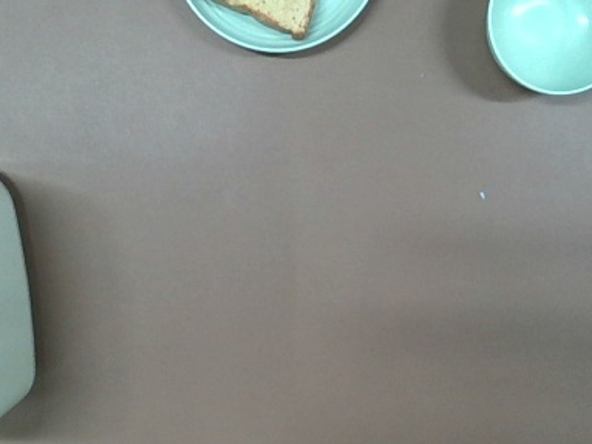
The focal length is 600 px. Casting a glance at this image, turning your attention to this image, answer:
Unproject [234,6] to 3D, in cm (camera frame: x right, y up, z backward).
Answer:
(-5.8, 20.0, -57.4)

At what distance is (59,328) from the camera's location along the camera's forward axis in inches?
24.67

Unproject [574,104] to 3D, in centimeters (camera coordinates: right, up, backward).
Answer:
(27.6, 11.6, -59.4)

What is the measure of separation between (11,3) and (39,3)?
27mm

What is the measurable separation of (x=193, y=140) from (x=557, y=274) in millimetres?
396

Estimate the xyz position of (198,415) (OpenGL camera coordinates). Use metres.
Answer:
(-0.105, -0.208, -0.635)

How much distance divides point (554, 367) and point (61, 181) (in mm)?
548

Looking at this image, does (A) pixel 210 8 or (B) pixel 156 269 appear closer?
(A) pixel 210 8

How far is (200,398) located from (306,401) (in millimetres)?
114

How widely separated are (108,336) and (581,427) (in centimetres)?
51.8

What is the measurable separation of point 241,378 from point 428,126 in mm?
324

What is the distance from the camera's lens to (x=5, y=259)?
0.56 m

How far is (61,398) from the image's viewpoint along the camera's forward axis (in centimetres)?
63.5

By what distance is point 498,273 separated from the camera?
61.3cm

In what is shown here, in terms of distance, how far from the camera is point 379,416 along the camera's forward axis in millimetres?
631

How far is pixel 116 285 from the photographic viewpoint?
62.1 cm

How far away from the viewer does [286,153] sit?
60.4cm

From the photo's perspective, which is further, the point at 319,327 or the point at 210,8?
the point at 319,327

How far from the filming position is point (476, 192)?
605mm

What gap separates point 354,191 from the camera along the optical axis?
1.991 ft

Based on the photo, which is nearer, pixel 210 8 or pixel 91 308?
pixel 210 8
